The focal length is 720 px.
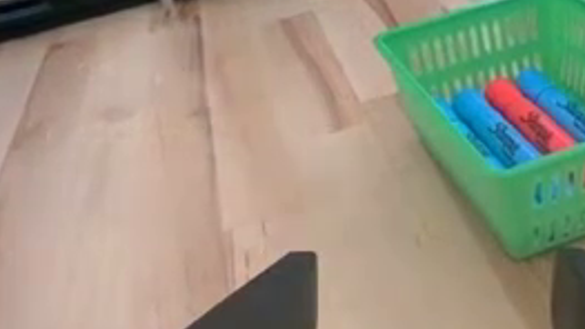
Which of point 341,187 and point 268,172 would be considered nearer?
point 341,187

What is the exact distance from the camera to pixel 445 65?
392 millimetres

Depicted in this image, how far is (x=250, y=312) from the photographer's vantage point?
0.267 feet

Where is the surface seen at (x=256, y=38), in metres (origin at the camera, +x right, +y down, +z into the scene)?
(-0.026, -0.100, 0.577)

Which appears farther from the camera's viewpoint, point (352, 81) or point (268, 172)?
point (352, 81)

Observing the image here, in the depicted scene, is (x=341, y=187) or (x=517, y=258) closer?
(x=517, y=258)

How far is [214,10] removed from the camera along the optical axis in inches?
25.77

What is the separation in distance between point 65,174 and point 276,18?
224 mm

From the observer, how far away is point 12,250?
1.336 ft

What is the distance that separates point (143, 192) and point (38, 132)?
14.2 cm

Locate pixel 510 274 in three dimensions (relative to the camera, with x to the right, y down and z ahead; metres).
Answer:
(0.092, 0.046, 0.294)

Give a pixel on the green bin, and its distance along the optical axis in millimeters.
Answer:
(559, 105), 355 millimeters

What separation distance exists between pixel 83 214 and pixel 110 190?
24 millimetres

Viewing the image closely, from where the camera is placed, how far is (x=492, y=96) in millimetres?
378

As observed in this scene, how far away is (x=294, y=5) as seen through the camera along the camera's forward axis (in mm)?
619

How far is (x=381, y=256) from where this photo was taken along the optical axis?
1.066 ft

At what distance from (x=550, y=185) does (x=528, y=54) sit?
6.01 inches

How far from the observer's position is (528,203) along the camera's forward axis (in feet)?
0.888
